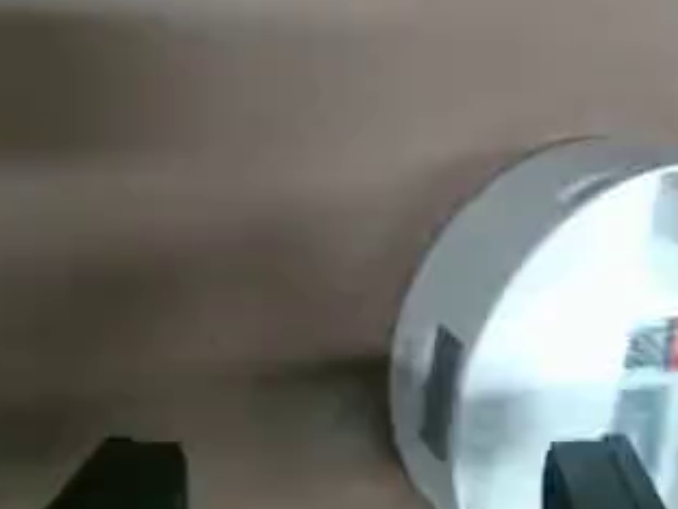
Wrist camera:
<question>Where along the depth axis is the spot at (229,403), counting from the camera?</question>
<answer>Its depth is about 19.8 centimeters.</answer>
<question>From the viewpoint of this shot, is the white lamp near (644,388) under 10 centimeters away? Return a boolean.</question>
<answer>False</answer>
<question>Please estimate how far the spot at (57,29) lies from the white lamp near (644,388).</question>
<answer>About 15.6 centimeters apart.</answer>
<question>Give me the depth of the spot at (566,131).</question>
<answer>I'd say 20.8 centimeters.</answer>
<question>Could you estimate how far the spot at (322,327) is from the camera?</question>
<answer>The camera is 20.1 centimeters from the spot at (322,327).</answer>
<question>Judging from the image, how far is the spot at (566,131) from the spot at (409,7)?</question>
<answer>5.3 centimeters</answer>
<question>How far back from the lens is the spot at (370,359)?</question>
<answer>It's roughly 20.7 centimeters from the lens.</answer>
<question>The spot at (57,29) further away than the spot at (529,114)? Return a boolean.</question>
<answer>False</answer>
